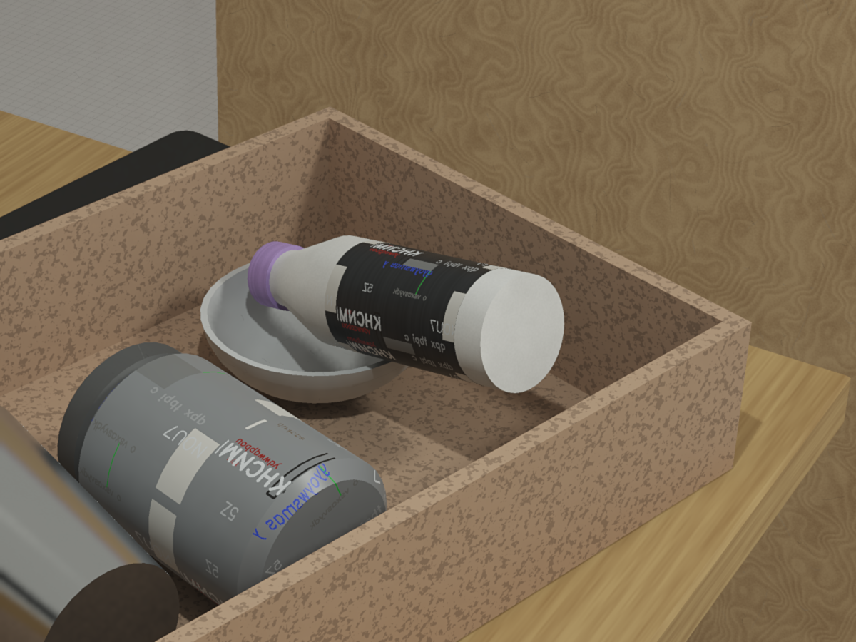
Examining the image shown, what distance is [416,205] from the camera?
106.1 cm

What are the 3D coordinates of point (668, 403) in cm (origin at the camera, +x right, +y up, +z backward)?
(9.8, -3.4, -92.1)

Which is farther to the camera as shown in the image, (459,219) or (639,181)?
(639,181)

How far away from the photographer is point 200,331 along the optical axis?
1055 mm

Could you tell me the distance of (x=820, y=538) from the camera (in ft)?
4.703

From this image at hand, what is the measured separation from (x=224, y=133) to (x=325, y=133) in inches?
17.61

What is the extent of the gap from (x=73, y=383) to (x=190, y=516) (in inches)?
7.39

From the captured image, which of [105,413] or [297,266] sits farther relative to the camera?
[297,266]

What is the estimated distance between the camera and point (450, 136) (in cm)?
143.2

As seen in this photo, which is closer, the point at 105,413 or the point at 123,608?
the point at 123,608

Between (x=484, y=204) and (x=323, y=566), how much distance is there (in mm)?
275

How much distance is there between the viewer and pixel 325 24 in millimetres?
1440

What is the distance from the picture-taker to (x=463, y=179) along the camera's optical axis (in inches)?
40.89

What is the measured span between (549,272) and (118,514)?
0.782ft

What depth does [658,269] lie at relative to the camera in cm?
140.0

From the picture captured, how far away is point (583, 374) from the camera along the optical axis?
1019 millimetres

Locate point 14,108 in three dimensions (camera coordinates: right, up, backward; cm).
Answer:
(-51.3, 26.4, -280.3)

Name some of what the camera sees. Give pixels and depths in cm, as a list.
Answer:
- jar (210, 469): 84.8 cm
